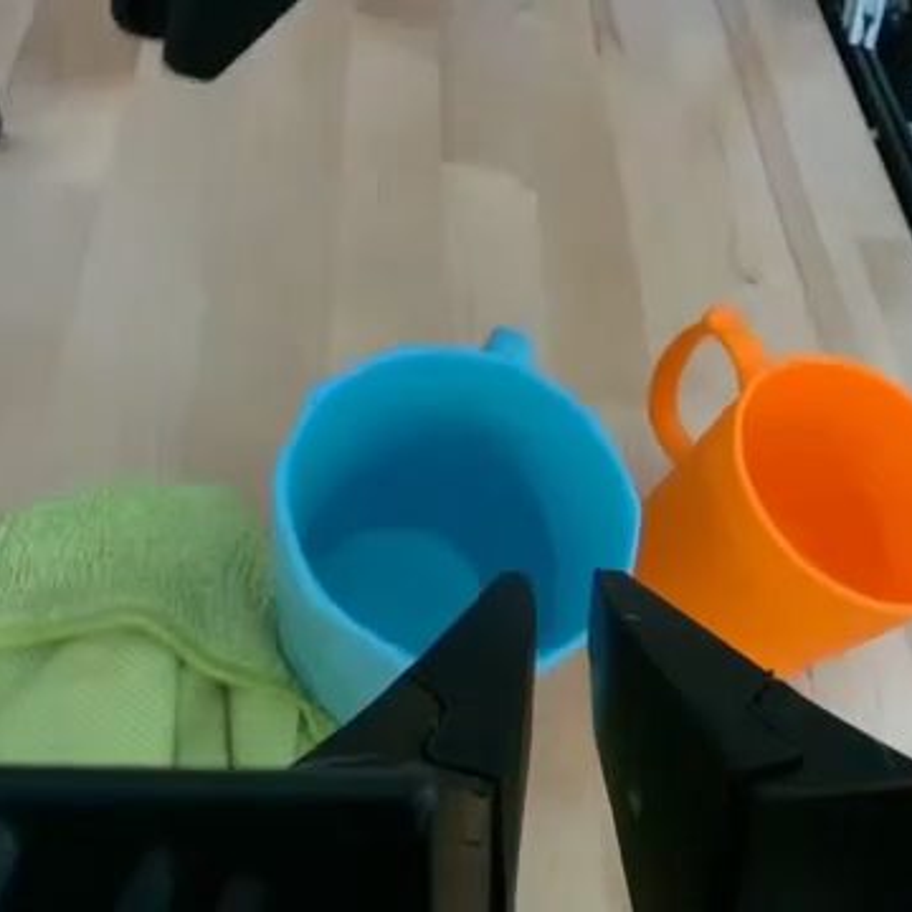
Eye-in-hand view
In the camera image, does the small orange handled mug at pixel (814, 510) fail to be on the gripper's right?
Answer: No.
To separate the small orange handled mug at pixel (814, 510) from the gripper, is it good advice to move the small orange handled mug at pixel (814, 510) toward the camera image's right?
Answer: Yes.
